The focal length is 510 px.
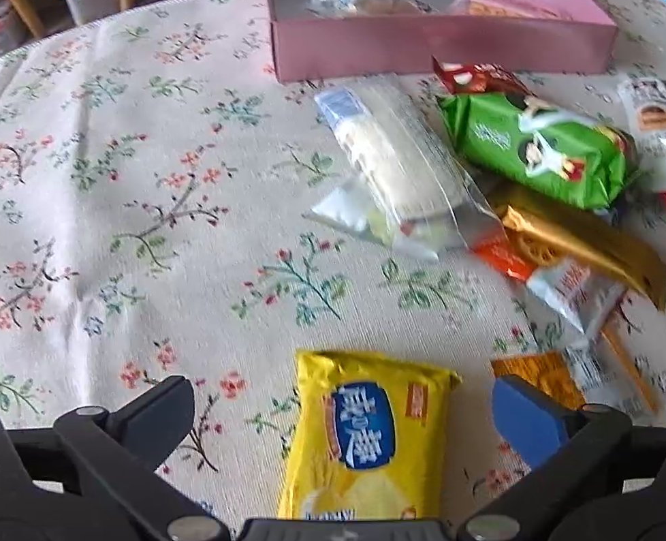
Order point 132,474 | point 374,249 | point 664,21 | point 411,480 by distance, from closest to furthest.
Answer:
point 132,474 → point 411,480 → point 374,249 → point 664,21

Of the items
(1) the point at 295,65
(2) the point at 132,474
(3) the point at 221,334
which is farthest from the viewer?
(1) the point at 295,65

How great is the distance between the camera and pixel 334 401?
0.175m

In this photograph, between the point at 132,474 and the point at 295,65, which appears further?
the point at 295,65

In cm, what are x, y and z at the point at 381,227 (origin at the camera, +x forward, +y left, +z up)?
(22.5, -2.1, 1.9)

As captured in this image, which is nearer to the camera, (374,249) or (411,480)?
(411,480)

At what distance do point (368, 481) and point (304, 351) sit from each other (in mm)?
59

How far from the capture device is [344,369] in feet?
0.606

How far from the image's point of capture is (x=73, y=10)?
96.0 centimetres

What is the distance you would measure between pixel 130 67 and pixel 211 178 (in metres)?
0.145

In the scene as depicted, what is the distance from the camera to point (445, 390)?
18.2 centimetres

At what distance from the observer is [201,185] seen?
0.262m

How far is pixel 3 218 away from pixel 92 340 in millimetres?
117

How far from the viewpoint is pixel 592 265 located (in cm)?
21.1

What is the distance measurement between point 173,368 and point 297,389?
54mm

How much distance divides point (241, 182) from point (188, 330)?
0.087m

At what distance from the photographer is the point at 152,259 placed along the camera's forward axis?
236mm

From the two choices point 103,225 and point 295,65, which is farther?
point 295,65

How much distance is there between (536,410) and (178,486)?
0.443 feet

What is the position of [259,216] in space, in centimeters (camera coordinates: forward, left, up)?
(24.8, 3.6, 2.7)

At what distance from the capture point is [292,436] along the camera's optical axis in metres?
0.189

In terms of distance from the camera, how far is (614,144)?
192 mm

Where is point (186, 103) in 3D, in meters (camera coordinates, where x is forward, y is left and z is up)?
(0.302, 0.093, 0.106)
